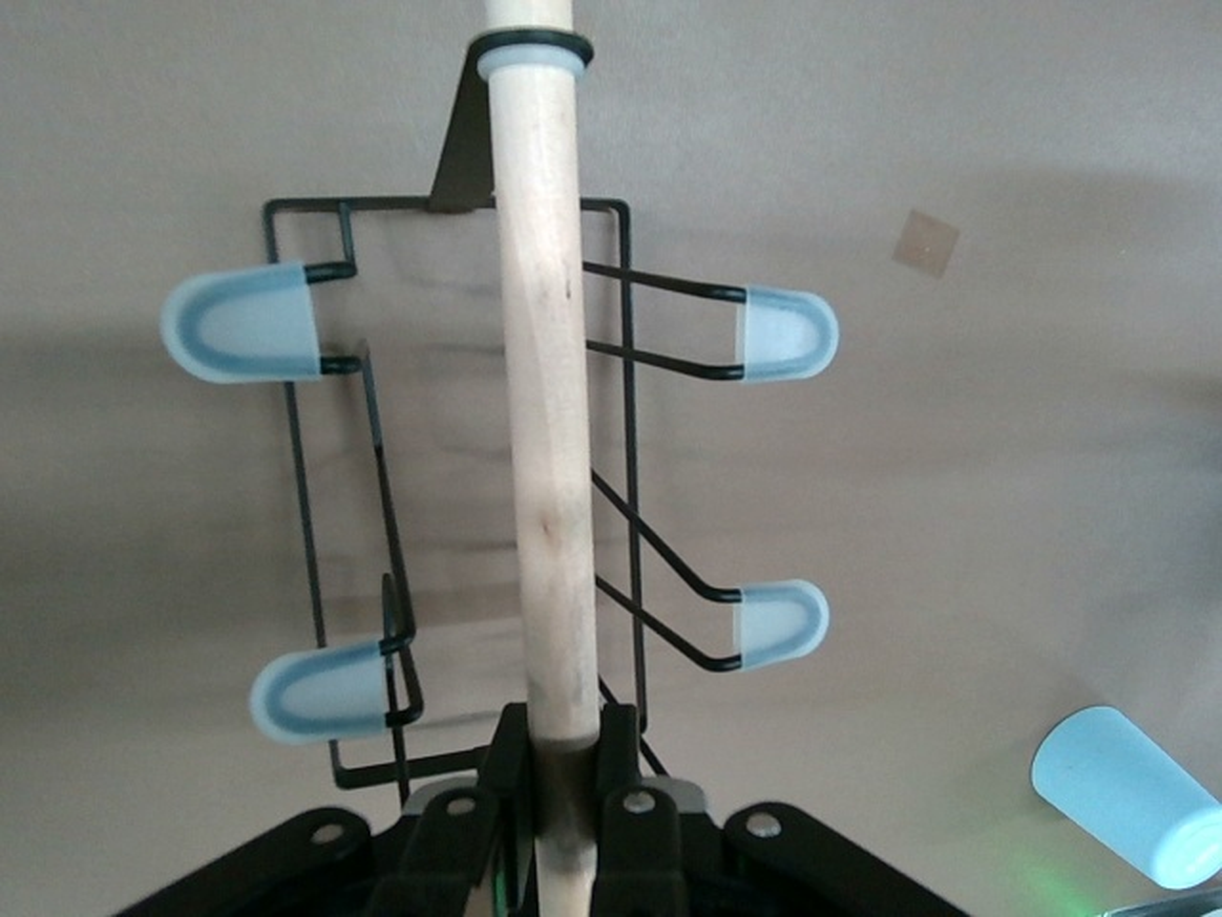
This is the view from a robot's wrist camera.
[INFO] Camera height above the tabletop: 30.3 centimeters.
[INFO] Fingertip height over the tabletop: 17.1 centimeters.
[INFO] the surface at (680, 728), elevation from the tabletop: 0.0 centimeters.
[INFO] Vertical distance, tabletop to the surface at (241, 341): 16.5 centimeters.
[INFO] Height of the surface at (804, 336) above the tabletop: 16.5 centimeters.
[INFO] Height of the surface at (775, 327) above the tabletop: 16.3 centimeters.
